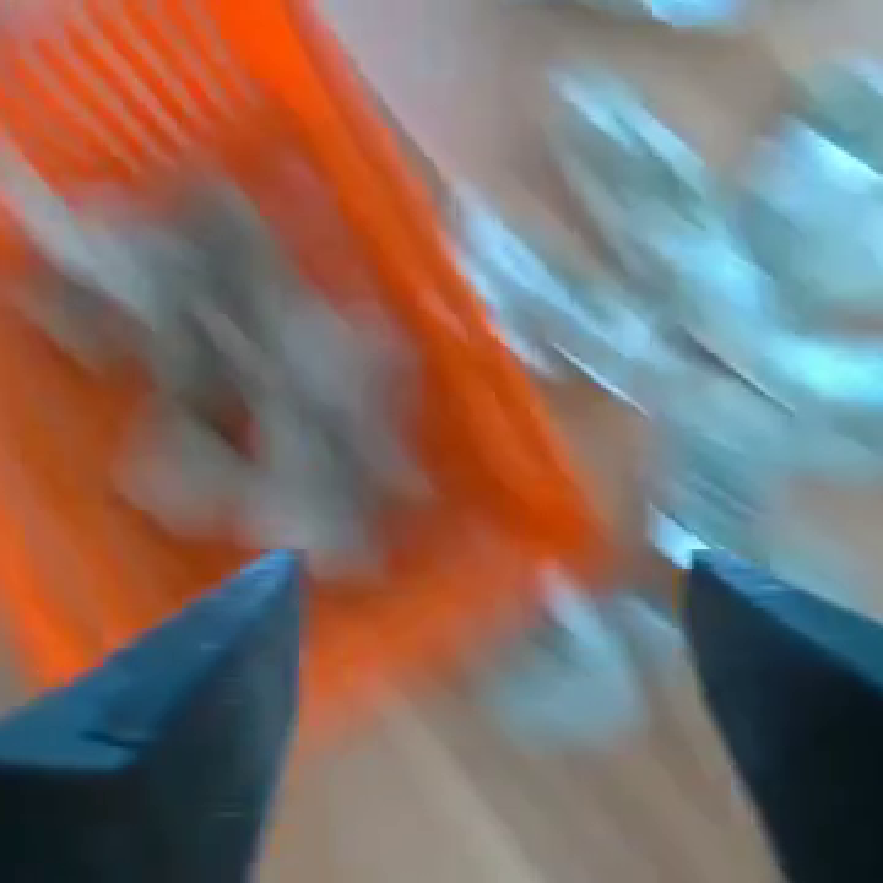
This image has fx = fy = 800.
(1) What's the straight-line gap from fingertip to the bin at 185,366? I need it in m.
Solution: 0.127
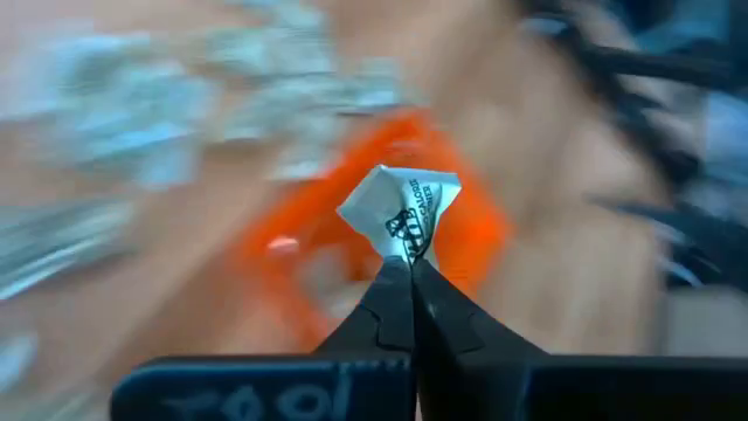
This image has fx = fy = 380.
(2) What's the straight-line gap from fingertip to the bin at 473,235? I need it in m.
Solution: 0.177
